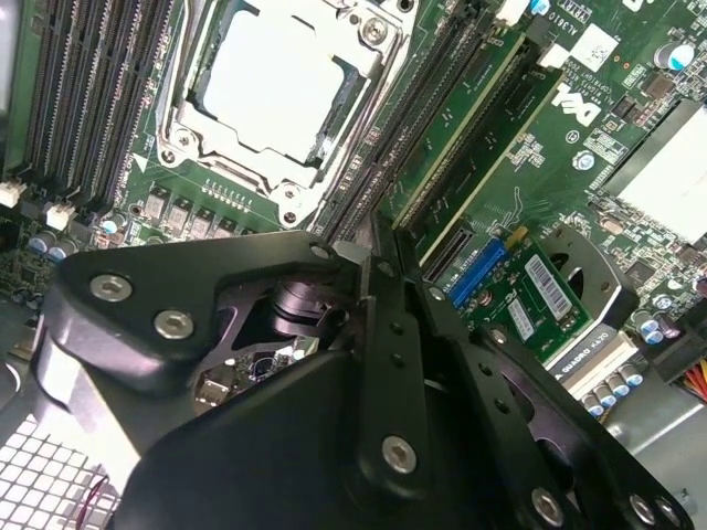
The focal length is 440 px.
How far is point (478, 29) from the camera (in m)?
0.151
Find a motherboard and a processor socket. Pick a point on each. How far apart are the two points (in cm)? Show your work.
Motherboard: at (263, 116), depth ≈ 16.5 cm
Processor socket: at (288, 77), depth ≈ 15.8 cm
Gap across the image ≈ 1.6 cm
Depth gap = 16.5 - 15.8 = 0.7 cm
Total distance = √(gap across the image² + depth gap²) = √(1.6² + 0.7²) = 1.7 cm
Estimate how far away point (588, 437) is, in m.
0.096
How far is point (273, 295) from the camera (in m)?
0.113
